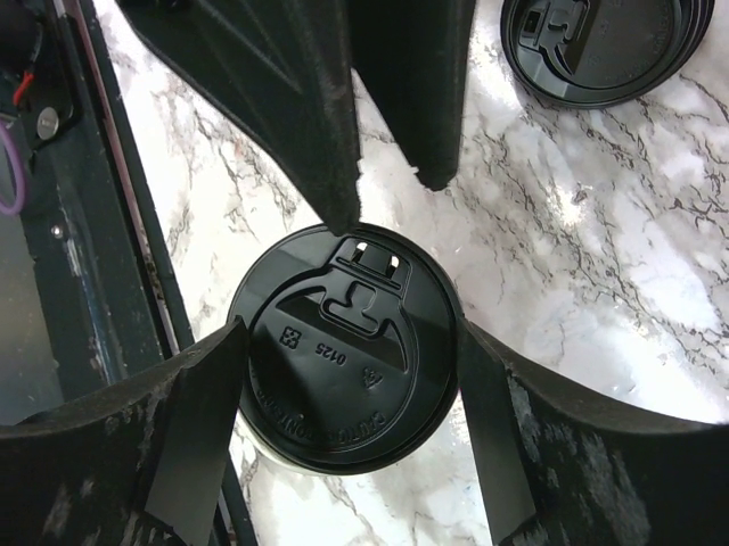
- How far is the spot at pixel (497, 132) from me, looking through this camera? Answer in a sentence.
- The camera is 25.0 centimetres from the spot at pixel (497, 132).
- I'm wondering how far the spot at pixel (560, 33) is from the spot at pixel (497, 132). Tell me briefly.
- About 5.7 centimetres apart.
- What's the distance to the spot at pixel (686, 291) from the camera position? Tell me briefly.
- Around 21.1 centimetres.
